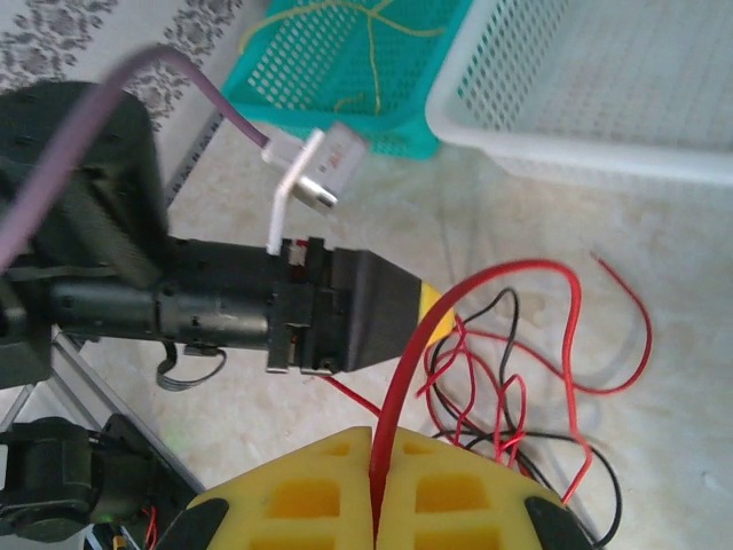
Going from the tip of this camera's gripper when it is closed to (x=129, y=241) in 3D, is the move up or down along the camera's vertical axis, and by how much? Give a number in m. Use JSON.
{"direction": "up", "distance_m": 0.051}

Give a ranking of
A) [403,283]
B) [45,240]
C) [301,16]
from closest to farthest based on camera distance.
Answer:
[45,240] → [403,283] → [301,16]

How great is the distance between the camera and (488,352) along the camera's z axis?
0.356 metres

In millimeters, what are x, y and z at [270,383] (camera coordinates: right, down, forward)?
(-94, 102, 443)

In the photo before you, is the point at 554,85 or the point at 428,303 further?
the point at 554,85

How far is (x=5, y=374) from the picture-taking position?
198 mm

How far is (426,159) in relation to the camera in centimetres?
45.7

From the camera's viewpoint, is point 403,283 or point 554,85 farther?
point 554,85

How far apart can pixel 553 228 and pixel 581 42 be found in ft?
0.622

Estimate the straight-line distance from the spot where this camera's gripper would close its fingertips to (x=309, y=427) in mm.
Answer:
330

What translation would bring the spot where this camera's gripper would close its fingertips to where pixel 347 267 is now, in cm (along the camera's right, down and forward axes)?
(-1.0, -4.1, 12.4)

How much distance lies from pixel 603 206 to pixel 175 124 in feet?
2.023

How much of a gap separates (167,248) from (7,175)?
6.8 centimetres

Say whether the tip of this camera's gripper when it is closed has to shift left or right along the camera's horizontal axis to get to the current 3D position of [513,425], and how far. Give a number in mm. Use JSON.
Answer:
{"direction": "right", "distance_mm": 106}

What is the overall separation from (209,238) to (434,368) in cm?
35.3

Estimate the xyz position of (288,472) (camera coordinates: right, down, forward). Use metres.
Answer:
(-0.012, 0.031, 0.071)

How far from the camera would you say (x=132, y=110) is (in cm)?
17.4

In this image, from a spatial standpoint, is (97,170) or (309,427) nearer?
(97,170)

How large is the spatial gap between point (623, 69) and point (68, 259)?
17.08 inches

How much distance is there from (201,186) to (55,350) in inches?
12.61

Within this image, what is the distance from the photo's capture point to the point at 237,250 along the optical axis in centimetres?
23.0

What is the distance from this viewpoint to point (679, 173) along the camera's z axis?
0.784ft

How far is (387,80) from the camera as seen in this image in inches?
20.62

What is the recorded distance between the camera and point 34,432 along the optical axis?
364 mm

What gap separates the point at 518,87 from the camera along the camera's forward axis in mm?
400

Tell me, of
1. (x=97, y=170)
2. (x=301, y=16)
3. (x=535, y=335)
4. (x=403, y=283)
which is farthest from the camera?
(x=301, y=16)

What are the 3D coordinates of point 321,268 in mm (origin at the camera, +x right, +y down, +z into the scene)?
(-22, -5, 222)
